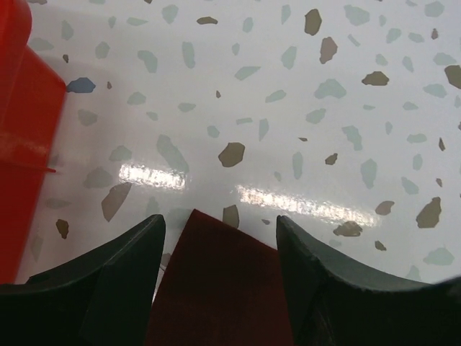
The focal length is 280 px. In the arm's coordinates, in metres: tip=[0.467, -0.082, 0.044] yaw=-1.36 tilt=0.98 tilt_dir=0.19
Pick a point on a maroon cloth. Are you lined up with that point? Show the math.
Maroon cloth: at (220, 297)
Spot straight below the gripper: (220, 220)
Gap right in the image ≈ 0.000 m
Gap up in the image ≈ -0.047 m
Image right, in the arm's axes = (cos(yaw), sin(yaw)) = (cos(-1.36), sin(-1.36)) = (0.209, -0.978)
Image up, in the arm's axes = (-sin(yaw), cos(yaw)) = (0.978, 0.209)
Move = gap right × image right + gap up × image up = 0.000 × (0.209, -0.978) + (-0.047) × (0.978, 0.209) = (-0.046, -0.010) m
Goal = tip + move = (0.467, -0.082) + (-0.046, -0.010) = (0.421, -0.092) m
Length of the move = √((-0.046)² + (-0.010)²) = 0.047 m
Lined up (within 0.02 m)? 0.047 ≥ 0.02, so no
